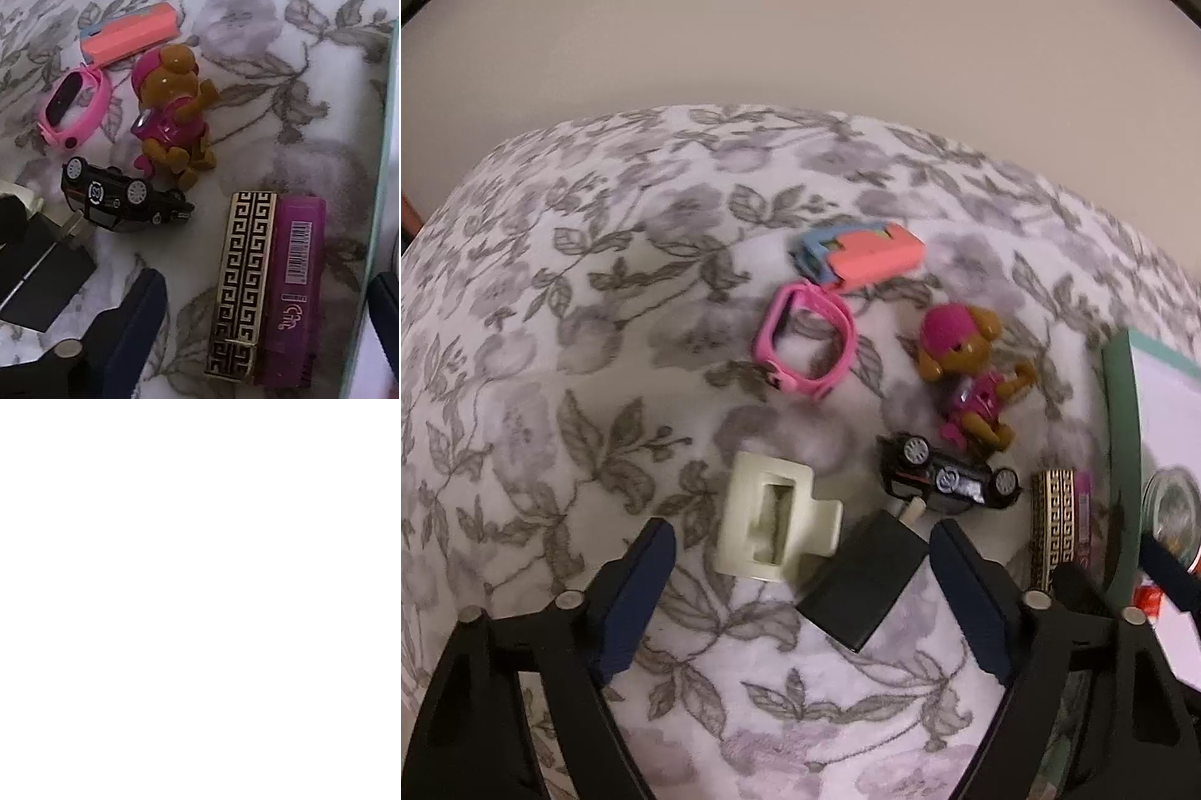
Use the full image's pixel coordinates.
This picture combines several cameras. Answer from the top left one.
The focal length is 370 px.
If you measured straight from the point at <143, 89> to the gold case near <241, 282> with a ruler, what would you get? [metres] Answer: About 0.114 m.
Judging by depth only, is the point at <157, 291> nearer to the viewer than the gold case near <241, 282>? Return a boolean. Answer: True
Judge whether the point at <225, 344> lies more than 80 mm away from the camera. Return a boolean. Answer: True
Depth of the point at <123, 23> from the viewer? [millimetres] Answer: About 235 mm.
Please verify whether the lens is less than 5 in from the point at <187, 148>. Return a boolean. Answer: False
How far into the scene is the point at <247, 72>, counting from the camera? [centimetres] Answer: About 21.0 cm.
